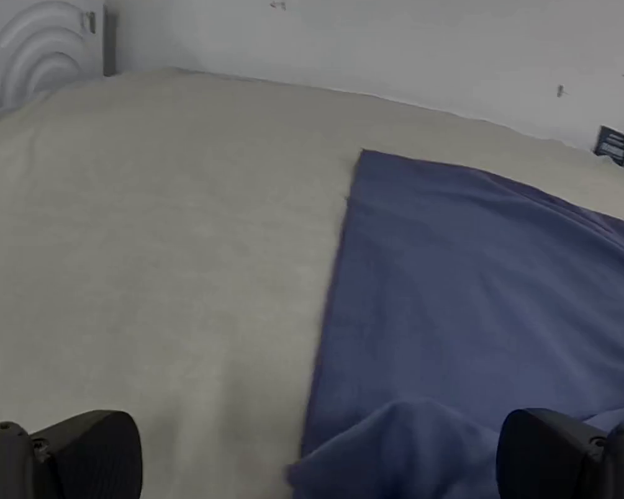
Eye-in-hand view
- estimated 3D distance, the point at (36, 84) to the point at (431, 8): 1198 mm
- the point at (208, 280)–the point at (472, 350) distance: 171 mm
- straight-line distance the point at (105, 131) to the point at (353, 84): 849 mm
